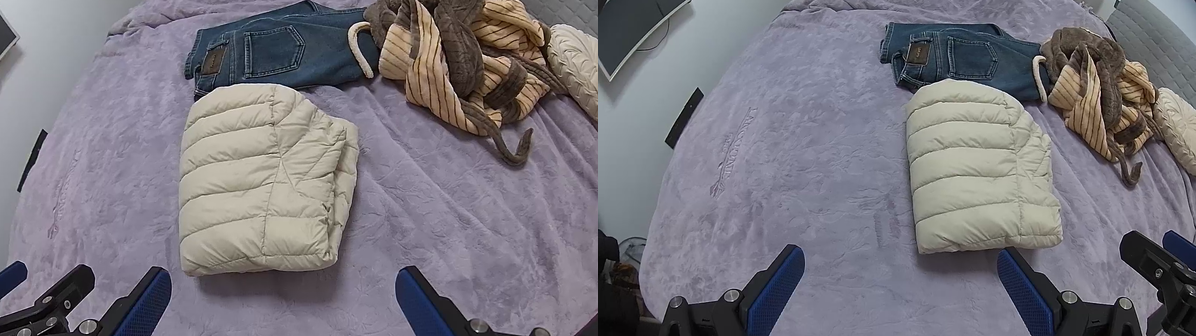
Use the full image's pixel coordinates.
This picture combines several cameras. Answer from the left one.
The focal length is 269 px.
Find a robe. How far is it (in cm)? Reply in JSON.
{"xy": [460, 49], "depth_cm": 34.7}
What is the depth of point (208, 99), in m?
0.401
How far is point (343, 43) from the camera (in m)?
0.492
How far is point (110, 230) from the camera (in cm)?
44.6
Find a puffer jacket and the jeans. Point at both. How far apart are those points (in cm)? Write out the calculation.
Puffer jacket: at (259, 179), depth ≈ 33.0 cm
Jeans: at (281, 49), depth ≈ 52.4 cm
Difference in the image plane ≈ 29.6 cm
Depth difference = 52.4 − 33.0 = 19.4 cm
Straight-line distance = √(difference in the image plane² + depth difference²) = √(29.6² + 19.4²) = 35.4 cm
